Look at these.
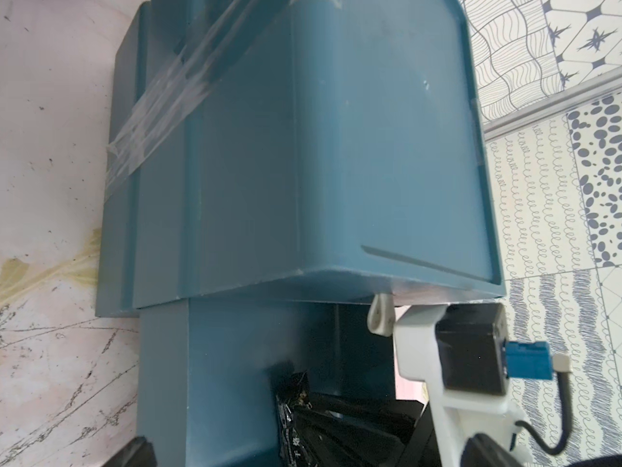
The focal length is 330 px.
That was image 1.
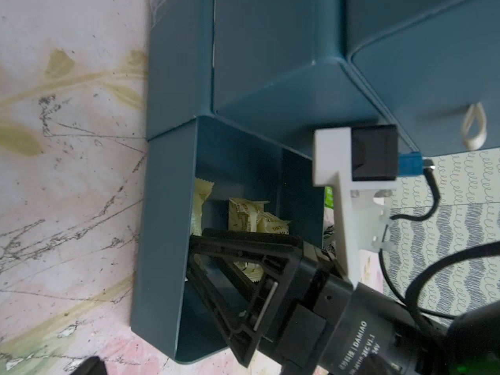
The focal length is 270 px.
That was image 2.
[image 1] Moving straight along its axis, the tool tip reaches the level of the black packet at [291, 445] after 0.117 m.
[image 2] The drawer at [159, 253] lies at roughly 0.174 m from the camera.
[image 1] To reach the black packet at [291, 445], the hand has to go left.
